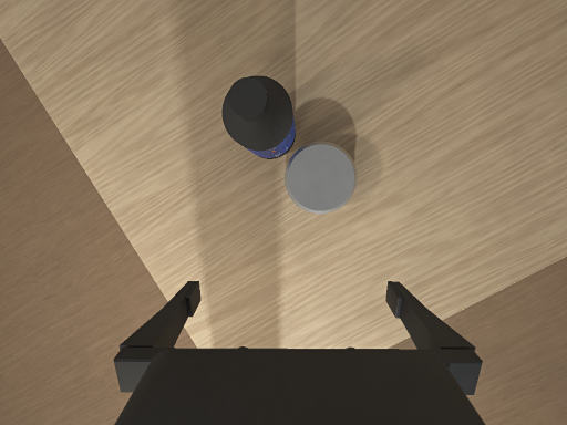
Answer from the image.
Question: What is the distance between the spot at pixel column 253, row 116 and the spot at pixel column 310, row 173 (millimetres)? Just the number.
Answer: 127

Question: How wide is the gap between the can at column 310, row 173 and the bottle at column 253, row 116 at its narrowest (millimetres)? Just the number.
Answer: 10

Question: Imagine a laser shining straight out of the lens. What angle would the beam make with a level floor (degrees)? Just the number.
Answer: 83

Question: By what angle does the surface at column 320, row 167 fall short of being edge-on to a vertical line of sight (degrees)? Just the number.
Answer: 90

